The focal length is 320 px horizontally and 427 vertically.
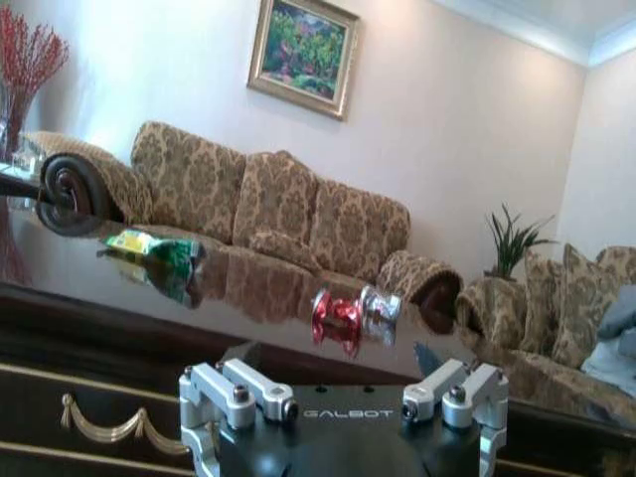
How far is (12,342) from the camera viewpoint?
0.48 meters

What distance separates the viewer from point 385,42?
2.74m

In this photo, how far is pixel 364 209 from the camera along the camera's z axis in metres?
2.44

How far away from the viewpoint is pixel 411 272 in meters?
1.96

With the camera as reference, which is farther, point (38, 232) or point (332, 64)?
point (332, 64)

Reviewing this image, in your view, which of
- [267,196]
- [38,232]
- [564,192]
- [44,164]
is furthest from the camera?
[564,192]

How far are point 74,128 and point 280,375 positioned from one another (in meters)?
2.69

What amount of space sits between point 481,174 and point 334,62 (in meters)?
1.53

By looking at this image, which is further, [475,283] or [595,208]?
[595,208]

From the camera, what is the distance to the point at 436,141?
9.362 feet

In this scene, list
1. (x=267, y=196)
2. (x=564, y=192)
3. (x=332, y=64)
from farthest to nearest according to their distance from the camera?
(x=564, y=192) > (x=332, y=64) > (x=267, y=196)

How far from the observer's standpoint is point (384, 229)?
245.3 cm

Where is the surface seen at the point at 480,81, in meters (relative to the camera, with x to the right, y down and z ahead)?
(1.424, -1.080, 2.892)

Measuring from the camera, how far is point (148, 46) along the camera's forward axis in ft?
8.03

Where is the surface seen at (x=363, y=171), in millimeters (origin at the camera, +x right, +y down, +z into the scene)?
(352, -454, 2762)

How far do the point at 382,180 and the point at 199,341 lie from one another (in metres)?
2.44

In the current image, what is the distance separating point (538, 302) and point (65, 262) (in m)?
1.81

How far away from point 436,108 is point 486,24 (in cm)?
74.0

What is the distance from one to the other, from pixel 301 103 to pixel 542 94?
2.25 meters

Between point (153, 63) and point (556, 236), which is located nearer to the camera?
point (153, 63)

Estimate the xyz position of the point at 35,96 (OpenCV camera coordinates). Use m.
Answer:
(-2.101, -0.795, 2.346)

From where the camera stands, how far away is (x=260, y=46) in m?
2.56

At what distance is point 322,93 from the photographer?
8.744 feet
